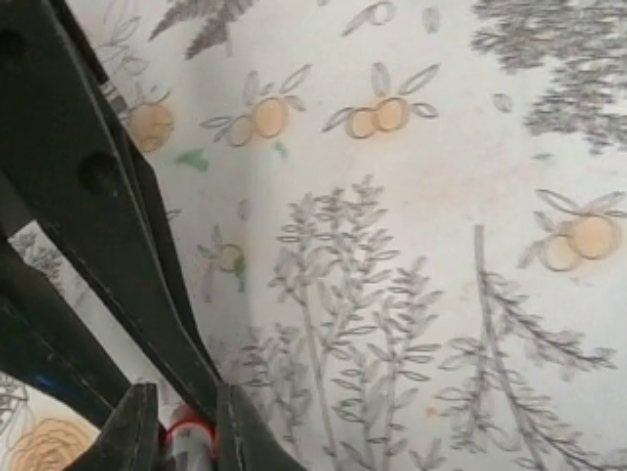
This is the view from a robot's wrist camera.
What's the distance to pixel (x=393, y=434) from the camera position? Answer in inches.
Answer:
7.3
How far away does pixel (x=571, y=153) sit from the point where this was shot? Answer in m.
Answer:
0.190
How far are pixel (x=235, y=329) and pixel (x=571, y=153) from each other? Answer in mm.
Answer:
94
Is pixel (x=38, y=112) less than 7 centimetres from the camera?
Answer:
No.
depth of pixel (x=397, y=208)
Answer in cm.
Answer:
20.3
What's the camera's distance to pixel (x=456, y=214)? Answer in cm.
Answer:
19.6
